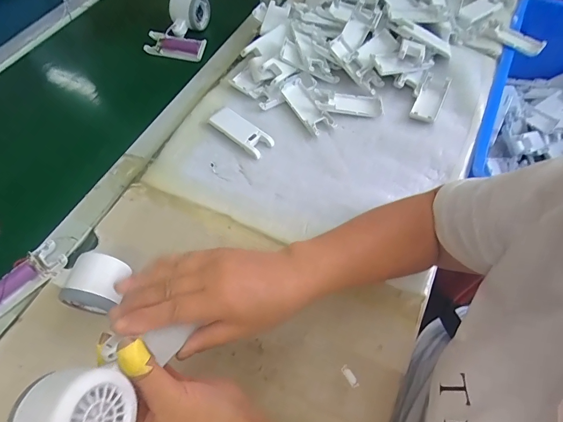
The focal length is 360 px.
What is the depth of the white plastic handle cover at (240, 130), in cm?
52.5
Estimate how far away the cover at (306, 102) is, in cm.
55.5
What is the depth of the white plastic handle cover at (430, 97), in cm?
56.5
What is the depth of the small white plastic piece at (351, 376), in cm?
37.8
